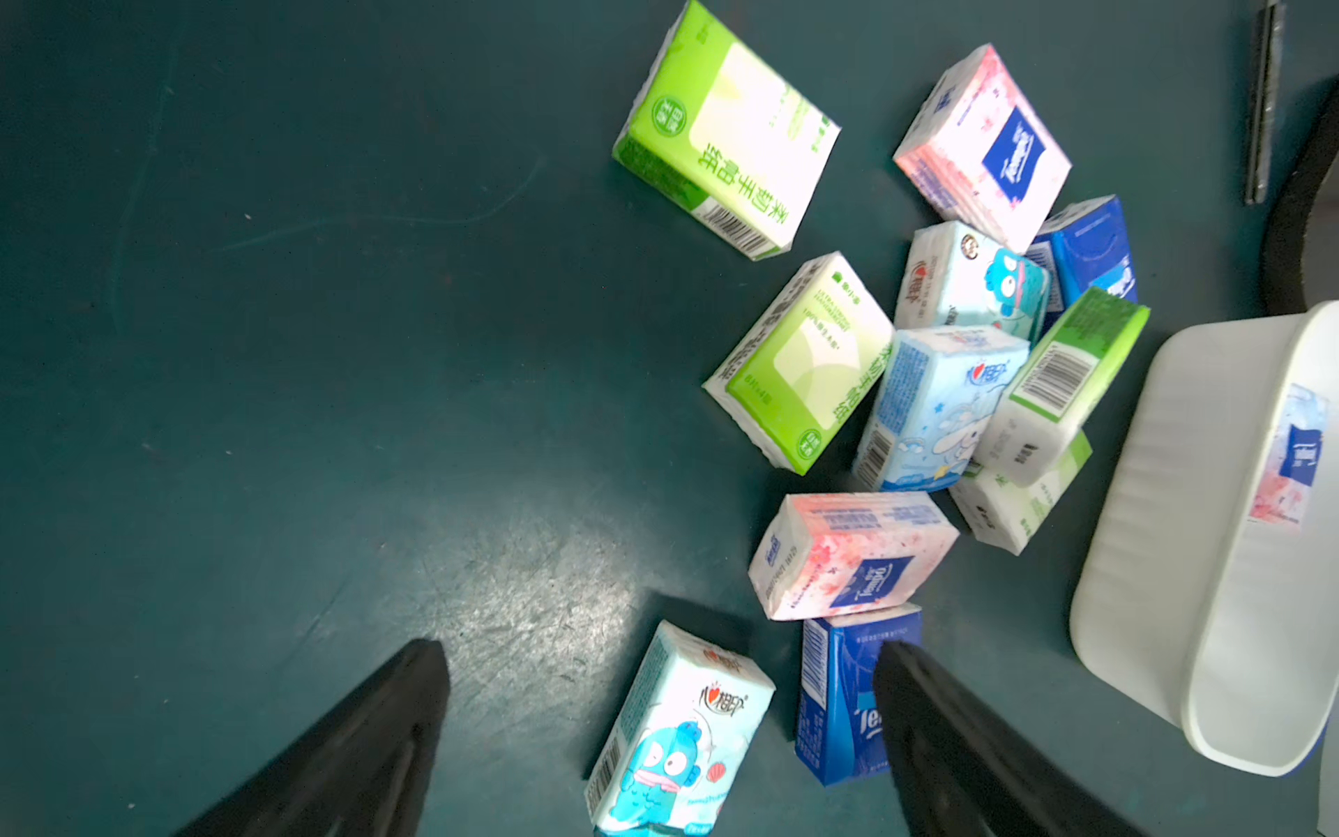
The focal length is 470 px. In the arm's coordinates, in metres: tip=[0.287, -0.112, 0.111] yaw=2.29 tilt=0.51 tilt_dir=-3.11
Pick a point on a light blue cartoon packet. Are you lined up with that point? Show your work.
Light blue cartoon packet: pixel (699, 695)
Going straight down, the gripper lands at: (582, 521)
Gap right in the image ≈ 0.040 m
Gap up in the image ≈ -0.063 m
Image right, in the arm's axes = (cos(yaw), sin(yaw)) = (cos(2.29), sin(2.29)) = (-0.659, 0.752)
Image up, in the arm's axes = (-sin(yaw), cos(yaw)) = (-0.752, -0.659)
Move = gap right · image right + gap up · image up = 0.040 · (-0.659, 0.752) + (-0.063) · (-0.752, -0.659) = (0.021, 0.072) m
Goal = tip + move = (0.287, -0.112) + (0.021, 0.072) = (0.308, -0.040) m
Distance to move = √(0.021² + 0.072²) = 0.075 m
Lined up (within 0.02 m)? 0.075 ≥ 0.02, so no
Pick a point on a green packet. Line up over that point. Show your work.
Green packet: pixel (722, 137)
Going straight down, the gripper lands at: (582, 521)
Gap right in the image ≈ 0.048 m
Gap up in the image ≈ 0.134 m
Image right, in the arm's axes = (cos(yaw), sin(yaw)) = (cos(2.29), sin(2.29)) = (-0.659, 0.752)
Image up, in the arm's axes = (-sin(yaw), cos(yaw)) = (-0.752, -0.659)
Move = gap right · image right + gap up · image up = 0.048 · (-0.659, 0.752) + 0.134 · (-0.752, -0.659) = (-0.132, -0.052) m
Goal = tip + move = (0.287, -0.112) + (-0.132, -0.052) = (0.155, -0.164) m
Distance to move = √((-0.132)² + (-0.052)²) = 0.142 m
Lined up before the move (within 0.02 m)? 0.142 ≥ 0.02, so no
